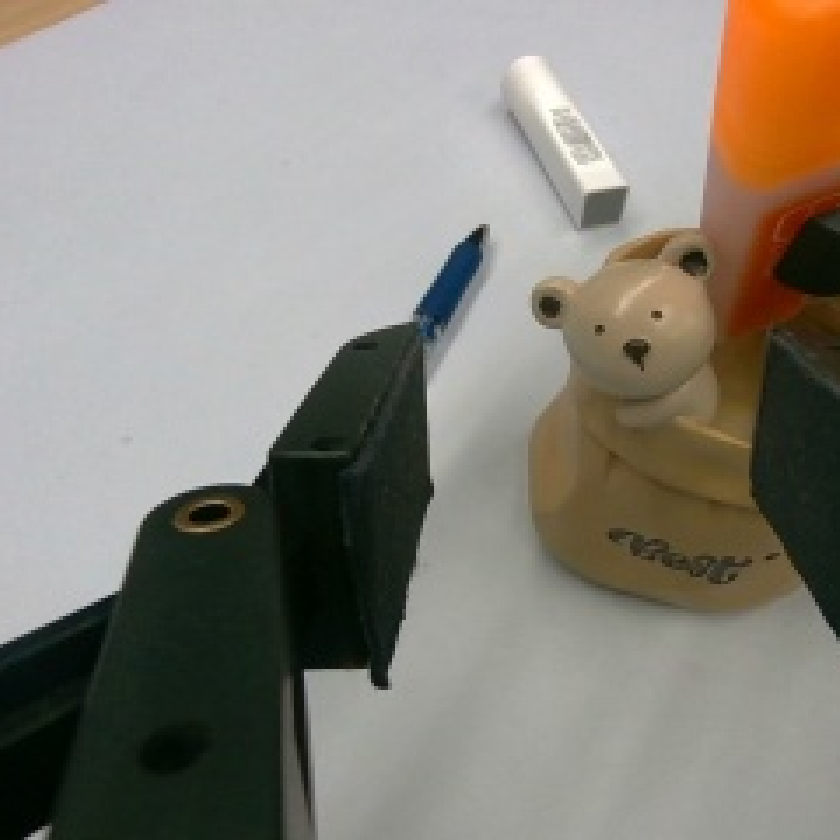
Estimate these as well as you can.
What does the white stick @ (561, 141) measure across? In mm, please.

About 24 millimetres

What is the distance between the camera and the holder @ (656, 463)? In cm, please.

About 15.9 centimetres

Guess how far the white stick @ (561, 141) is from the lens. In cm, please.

About 30.0 centimetres

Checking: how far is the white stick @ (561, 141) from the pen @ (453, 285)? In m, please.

About 0.083 metres

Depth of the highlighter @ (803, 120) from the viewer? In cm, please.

About 11.0 centimetres

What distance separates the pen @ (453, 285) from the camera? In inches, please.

About 10.4 inches

